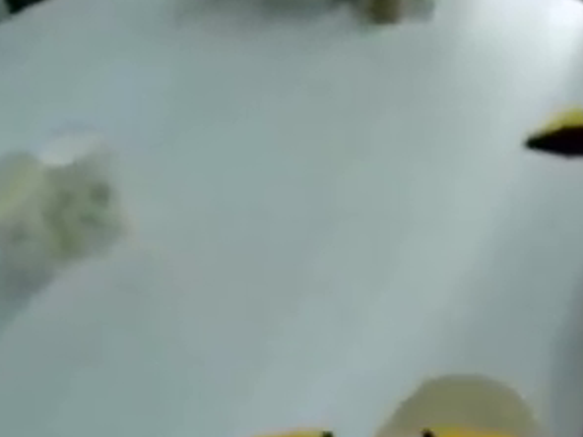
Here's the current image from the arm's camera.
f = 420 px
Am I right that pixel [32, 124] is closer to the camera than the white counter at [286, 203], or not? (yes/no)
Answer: No
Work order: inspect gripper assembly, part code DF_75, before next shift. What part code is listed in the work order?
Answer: The part code listed is DF_75.
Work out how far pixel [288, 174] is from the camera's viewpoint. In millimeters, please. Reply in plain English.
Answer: From the viewpoint of this photo, pixel [288, 174] is 381 mm away.
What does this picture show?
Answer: A blurry close view of a pale, whitish surface with a whitish, green-tinged object at the left, a beige rounded shape at the bottom, and yellow and black tips at the right and bottom edges.
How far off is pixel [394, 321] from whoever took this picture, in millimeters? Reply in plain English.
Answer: Measured from the camera, pixel [394, 321] is 282 mm away.
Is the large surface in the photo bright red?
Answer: No, it's pale and whitish.
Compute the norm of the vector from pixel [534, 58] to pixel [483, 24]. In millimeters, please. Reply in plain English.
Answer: Measured point to point, pixel [534, 58] and pixel [483, 24] are 148 mm apart.
